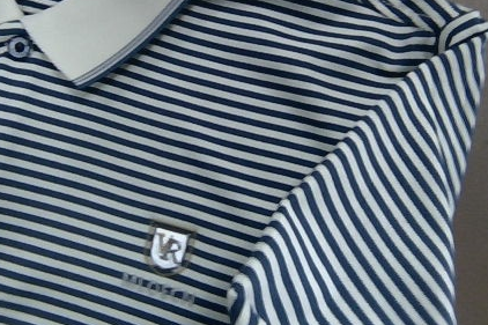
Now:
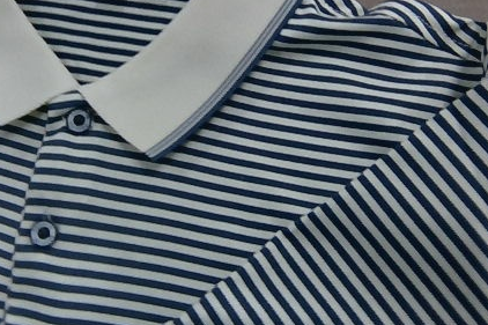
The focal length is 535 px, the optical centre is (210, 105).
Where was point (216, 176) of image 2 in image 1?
[138, 108]
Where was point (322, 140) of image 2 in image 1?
[237, 83]
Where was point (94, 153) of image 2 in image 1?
[28, 77]
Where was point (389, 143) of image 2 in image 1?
[302, 92]
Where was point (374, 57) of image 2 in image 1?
[295, 8]
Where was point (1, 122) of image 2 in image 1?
out of view
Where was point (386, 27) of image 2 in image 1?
out of view
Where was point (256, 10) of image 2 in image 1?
out of view
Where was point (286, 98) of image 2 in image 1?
[209, 42]
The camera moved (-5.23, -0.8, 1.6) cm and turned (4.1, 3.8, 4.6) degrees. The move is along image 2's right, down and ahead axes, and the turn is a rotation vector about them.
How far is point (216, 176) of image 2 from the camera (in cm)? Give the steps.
Same point in image 1: (138, 108)
Lens distortion: small
Corrected for the turn = (138, 108) rotated by (-4.1, -3.8, -4.6) degrees = (103, 154)
Disparity in x = 103 - 216 = -113 px
Pixels from centre = 103 - 210 = -107 px
Depth = (focal length * move right - pixels from centre * move ahead) / disparity = (535 * (-5.23) - (-107) * 1.6) / (-113) = (-2798.05 - (-171.2)) / (-113) = -2626.85 / (-113) = 23.2 cm
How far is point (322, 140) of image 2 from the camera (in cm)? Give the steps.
Same point in image 1: (237, 83)
Lens distortion: small
Corrected for the turn = (237, 83) rotated by (-4.1, -3.8, -4.6) degrees = (201, 121)
Disparity in x = 201 - 322 = -121 px
Pixels from centre = 201 - 210 = -9 px
Depth = (focal length * move right - pixels from centre * move ahead) / disparity = (535 * (-5.23) - (-9) * 1.6) / (-121) = (-2798.05 - (-14.4)) / (-121) = -2783.65 / (-121) = 23.0 cm
